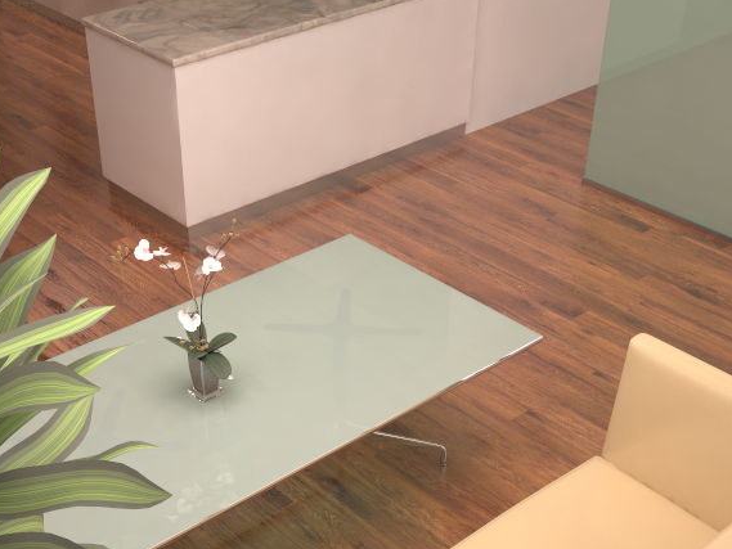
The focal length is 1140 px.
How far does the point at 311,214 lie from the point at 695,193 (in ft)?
6.00

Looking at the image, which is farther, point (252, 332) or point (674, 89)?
point (674, 89)

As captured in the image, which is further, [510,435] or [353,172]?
[353,172]

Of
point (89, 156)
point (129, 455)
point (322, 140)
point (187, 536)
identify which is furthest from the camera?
point (89, 156)

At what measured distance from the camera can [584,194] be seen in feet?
19.4

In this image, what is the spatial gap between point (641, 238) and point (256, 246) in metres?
1.82

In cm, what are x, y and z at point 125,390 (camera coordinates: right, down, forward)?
(-73, 35, 341)

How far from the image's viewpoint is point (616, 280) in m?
5.17

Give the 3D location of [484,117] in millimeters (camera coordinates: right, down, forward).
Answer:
(665, -879, 6620)

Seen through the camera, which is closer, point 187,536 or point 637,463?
point 637,463

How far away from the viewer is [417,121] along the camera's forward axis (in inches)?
244

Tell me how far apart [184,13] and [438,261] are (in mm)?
1678

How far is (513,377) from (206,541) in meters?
1.48

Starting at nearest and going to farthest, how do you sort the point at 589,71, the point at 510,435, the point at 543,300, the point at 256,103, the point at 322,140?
the point at 510,435 < the point at 543,300 < the point at 256,103 < the point at 322,140 < the point at 589,71

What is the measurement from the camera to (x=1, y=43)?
25.6 feet

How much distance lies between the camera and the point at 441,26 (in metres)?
6.04

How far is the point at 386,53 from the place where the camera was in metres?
5.83

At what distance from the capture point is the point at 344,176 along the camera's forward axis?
599 cm

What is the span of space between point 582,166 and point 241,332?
3041 millimetres

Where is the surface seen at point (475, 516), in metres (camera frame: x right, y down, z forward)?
(0.37, 0.81, 3.78)

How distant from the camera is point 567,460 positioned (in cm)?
406

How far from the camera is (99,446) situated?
10.4 ft

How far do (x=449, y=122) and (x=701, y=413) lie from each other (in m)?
3.48
